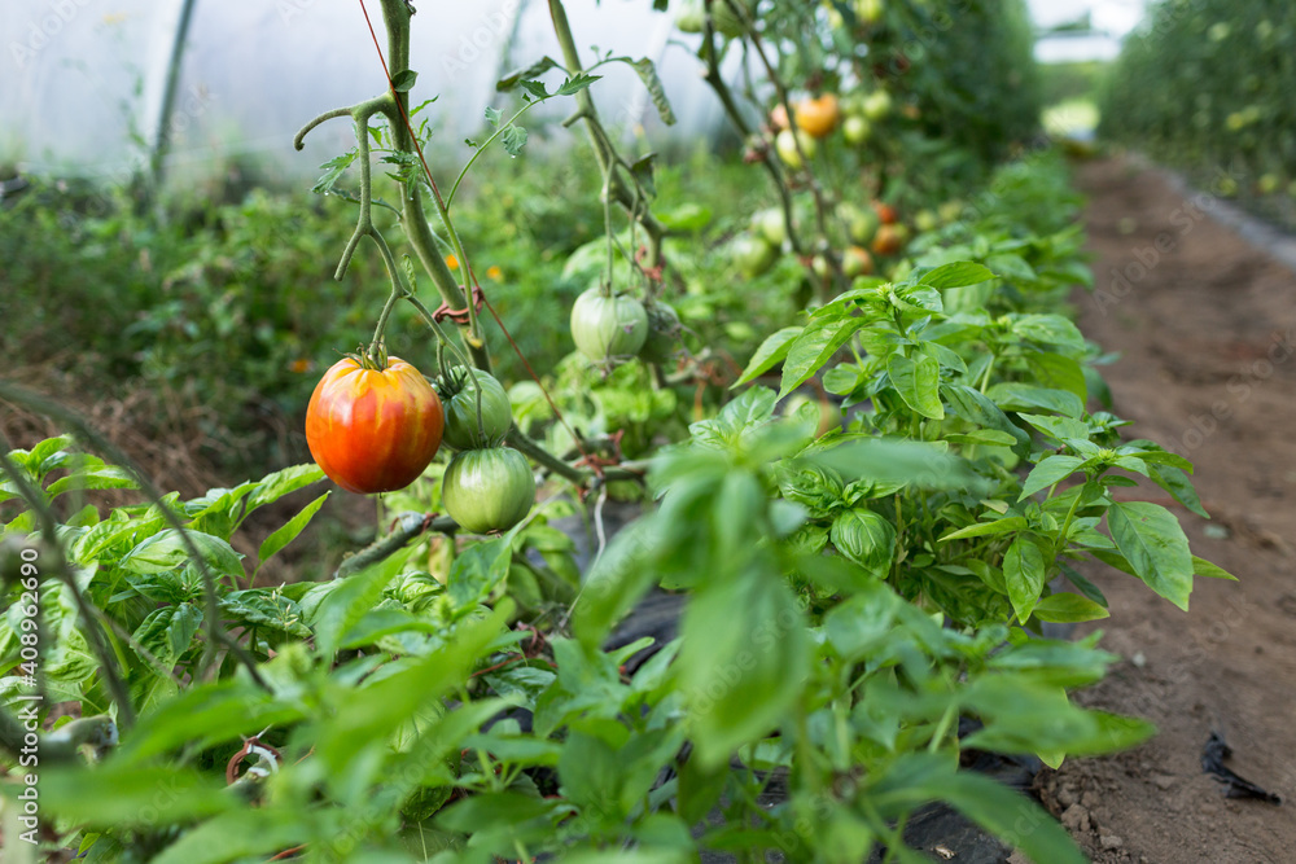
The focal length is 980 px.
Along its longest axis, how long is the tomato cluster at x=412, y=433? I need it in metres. 0.139
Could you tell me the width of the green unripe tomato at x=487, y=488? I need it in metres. 0.059
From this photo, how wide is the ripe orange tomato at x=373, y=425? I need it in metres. 0.079
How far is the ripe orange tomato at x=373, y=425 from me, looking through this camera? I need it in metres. 0.548
